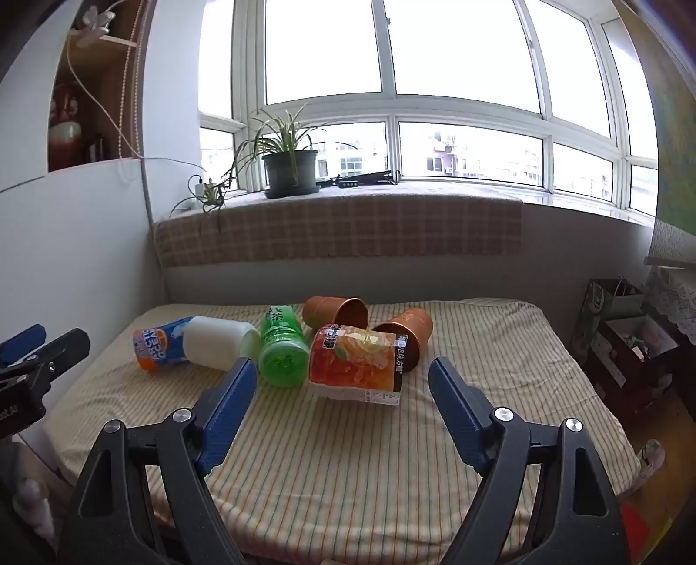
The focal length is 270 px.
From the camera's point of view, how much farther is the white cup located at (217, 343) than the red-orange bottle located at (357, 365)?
About 6.2 cm

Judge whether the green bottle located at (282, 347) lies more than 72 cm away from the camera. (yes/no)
No

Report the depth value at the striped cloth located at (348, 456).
About 22.0 cm

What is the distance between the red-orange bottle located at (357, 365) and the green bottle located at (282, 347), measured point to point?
About 9.4 cm

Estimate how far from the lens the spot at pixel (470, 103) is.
About 95.8 cm

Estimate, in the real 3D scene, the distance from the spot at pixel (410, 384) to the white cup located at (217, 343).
About 24.5 cm

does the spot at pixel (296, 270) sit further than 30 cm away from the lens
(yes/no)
Yes

